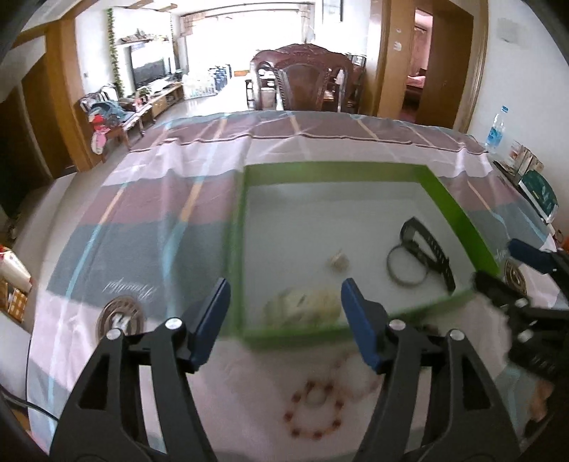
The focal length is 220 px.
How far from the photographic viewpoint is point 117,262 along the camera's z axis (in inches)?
9.52

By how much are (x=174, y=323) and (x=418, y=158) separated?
56.3 cm

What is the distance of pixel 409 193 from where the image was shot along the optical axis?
312mm

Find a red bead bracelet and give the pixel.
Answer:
(315,409)

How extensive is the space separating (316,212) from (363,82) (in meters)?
2.444

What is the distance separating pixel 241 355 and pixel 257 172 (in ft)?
0.698

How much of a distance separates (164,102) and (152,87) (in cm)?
47.7

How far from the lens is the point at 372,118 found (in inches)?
24.30

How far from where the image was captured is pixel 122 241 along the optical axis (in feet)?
0.880

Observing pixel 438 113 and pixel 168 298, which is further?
pixel 438 113

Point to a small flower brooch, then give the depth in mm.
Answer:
(338, 261), 245 mm

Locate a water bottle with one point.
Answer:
(496, 129)

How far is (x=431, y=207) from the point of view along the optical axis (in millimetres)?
276

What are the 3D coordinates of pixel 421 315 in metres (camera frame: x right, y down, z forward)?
(0.127, 0.084, 0.162)

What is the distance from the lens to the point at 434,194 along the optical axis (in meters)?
0.267

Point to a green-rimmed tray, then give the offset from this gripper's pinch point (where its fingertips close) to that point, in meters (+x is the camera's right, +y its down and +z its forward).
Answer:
(459, 213), offset (0.228, -0.050, 0.088)

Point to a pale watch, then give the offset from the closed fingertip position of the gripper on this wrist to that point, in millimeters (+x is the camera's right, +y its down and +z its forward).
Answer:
(306, 306), offset (16, 26, 25)

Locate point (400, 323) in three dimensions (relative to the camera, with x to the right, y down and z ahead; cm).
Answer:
(4.5, 3.8, 7.1)

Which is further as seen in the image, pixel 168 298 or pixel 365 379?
pixel 168 298

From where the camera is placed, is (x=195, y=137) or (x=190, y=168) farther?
(x=195, y=137)

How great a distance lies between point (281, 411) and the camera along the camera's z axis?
140 mm

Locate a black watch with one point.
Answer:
(428, 245)

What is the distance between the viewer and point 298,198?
30.5 centimetres
